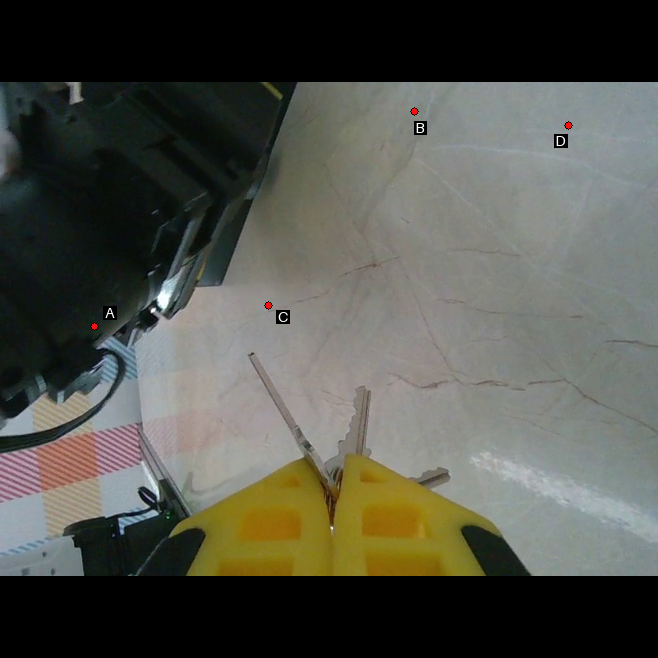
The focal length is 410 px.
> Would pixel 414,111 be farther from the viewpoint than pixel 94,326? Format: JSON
{"estimate": true}
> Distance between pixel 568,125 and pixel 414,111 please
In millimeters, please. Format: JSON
{"estimate_mm": 55}
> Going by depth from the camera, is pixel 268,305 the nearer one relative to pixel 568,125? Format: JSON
{"estimate": false}
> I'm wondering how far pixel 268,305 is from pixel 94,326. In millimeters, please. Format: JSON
{"estimate_mm": 138}
